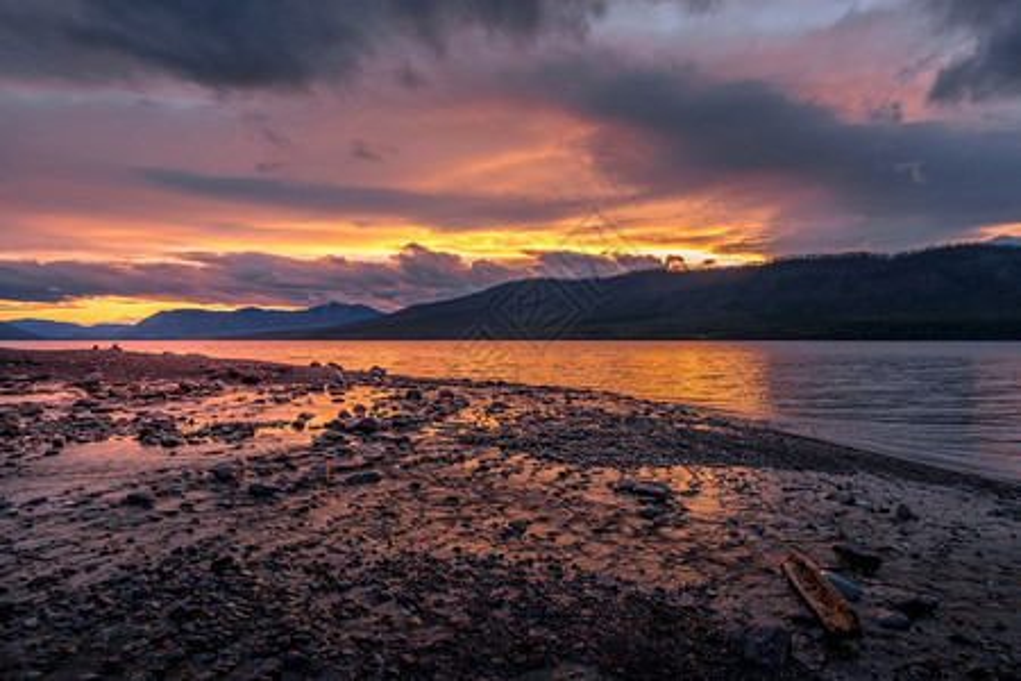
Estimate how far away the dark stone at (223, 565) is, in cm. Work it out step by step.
Endpoints: (209, 569), (239, 563)
Actual span ≈ 36.5 cm
Apparent span = √((239 - 209)² + (569 - 563)²) = 31 px
Focal length ≈ 500 px
Distance = focal length × actual span / apparent span = 500 × 36.5 / 31 = 588.7 cm
